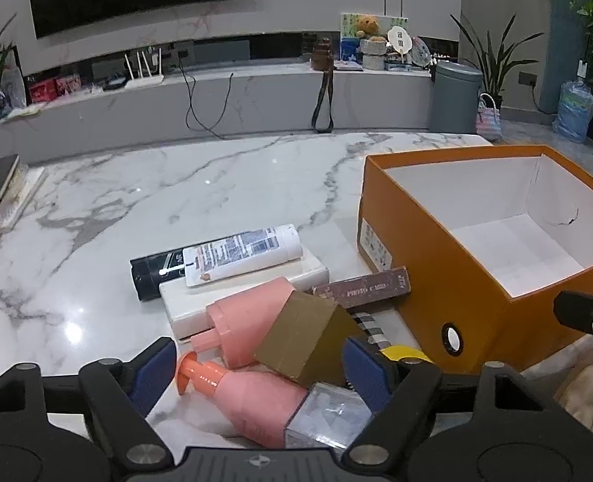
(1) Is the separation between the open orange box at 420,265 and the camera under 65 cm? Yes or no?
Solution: Yes
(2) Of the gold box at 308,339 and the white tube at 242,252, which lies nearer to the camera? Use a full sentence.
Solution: Looking at the gold box at 308,339 and the white tube at 242,252, the camera sits closer to the gold box.
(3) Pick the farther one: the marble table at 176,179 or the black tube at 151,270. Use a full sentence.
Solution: Of the two, the marble table at 176,179 and the black tube at 151,270, the farther is the marble table.
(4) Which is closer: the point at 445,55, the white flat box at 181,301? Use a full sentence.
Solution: Comparing how far the point at 445,55 and the white flat box at 181,301 are from the camera, the nearer is the white flat box at 181,301.
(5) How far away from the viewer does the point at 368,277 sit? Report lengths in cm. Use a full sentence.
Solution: The range from the camera to the point at 368,277 is 30.7 cm.
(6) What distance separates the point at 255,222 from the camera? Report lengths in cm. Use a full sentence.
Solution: The camera is separated from the point at 255,222 by 46.7 cm.
